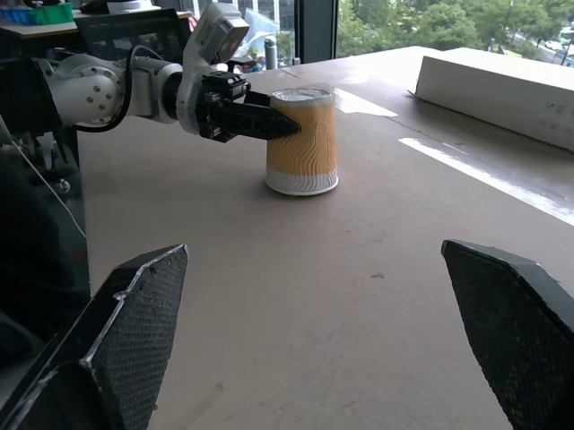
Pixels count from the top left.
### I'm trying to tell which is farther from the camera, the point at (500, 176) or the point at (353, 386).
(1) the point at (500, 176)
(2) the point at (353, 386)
(1)

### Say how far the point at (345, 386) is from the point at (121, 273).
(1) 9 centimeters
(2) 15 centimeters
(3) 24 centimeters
(2)

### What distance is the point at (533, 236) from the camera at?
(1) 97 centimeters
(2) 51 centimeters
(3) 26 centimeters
(3)

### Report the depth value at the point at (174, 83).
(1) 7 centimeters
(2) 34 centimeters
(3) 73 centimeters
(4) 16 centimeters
(2)

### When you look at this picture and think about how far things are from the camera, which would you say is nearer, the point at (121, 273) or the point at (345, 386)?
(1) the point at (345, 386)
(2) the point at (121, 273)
(2)

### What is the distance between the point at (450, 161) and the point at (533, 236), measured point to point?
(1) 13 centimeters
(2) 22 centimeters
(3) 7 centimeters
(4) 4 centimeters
(1)

